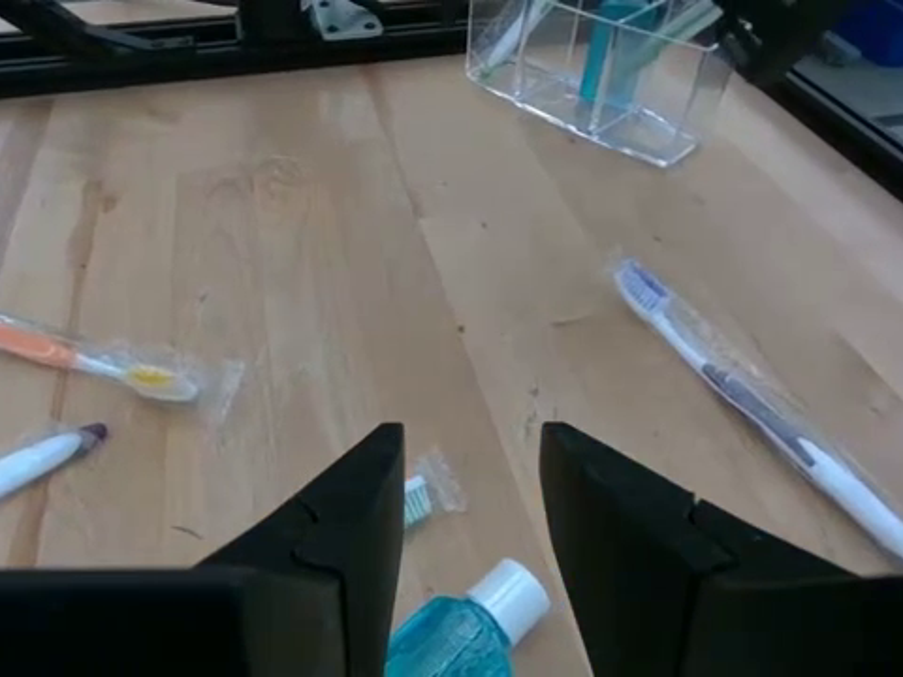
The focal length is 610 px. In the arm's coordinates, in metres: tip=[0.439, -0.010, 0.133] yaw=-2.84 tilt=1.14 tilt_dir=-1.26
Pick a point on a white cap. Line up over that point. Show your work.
White cap: at (512, 598)
Spot straight below the gripper: (458, 655)
Gap right in the image ≈ 0.019 m
Gap up in the image ≈ 0.016 m
Image right, in the arm's axes = (cos(yaw), sin(yaw)) = (cos(-2.84), sin(-2.84)) = (-0.955, -0.297)
Image up, in the arm's axes = (-sin(yaw), cos(yaw)) = (0.297, -0.955)
Move = gap right × image right + gap up × image up = 0.019 × (-0.955, -0.297) + 0.016 × (0.297, -0.955) = (-0.013, -0.021) m
Goal = tip + move = (0.439, -0.010) + (-0.013, -0.021) = (0.426, -0.031) m
Length of the move = √((-0.013)² + (-0.021)²) = 0.025 m
Lined up already (within 0.02 m)? 0.025 ≥ 0.02, so no
